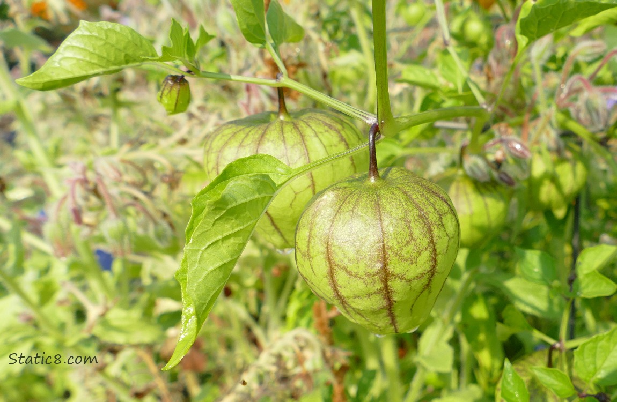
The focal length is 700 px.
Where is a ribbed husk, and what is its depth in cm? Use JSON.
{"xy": [379, 248], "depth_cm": 17.9}
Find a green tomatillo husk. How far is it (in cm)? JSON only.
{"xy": [292, 152], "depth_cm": 21.2}
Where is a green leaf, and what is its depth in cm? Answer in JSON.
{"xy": [221, 236], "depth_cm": 16.7}
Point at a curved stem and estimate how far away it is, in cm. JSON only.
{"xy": [329, 101], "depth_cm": 19.5}
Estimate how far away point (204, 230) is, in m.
0.164
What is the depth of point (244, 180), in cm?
17.1
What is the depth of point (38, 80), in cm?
18.7
